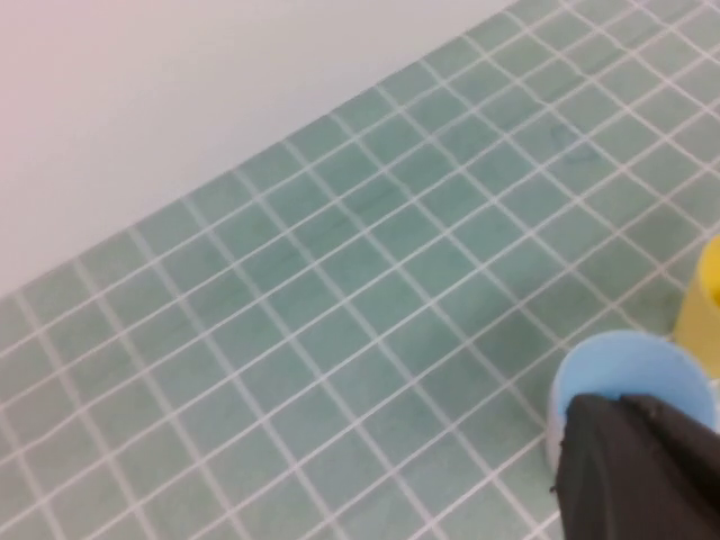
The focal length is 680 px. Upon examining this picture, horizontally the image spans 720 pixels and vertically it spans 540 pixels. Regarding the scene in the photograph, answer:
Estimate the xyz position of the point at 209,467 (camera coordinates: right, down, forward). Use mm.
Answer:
(-93, 117, 418)

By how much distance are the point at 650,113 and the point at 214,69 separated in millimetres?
313

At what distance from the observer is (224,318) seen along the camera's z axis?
0.470m

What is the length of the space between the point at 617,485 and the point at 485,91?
1.610 ft

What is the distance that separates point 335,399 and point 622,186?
24.4cm

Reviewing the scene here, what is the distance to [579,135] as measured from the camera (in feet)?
1.647

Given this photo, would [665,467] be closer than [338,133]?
Yes

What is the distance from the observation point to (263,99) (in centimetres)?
50.4

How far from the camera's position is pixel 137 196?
0.501 m

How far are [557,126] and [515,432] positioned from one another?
0.781 feet

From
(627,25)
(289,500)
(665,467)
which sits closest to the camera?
(665,467)

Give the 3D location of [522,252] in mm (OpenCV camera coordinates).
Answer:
(106, -16, 454)

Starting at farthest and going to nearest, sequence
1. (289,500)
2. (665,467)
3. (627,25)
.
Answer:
(627,25), (289,500), (665,467)

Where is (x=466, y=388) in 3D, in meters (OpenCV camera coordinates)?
(0.063, 0.068, 0.415)

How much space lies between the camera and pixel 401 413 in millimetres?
414

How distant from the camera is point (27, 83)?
40.2cm

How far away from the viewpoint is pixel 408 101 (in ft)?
1.799

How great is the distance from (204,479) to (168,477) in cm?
2.4

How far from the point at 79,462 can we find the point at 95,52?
254 mm

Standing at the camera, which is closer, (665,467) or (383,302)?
(665,467)

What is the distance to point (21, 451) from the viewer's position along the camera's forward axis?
44.7 cm

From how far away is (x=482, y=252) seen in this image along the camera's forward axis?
46.1 centimetres

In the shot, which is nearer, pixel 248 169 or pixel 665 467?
pixel 665 467
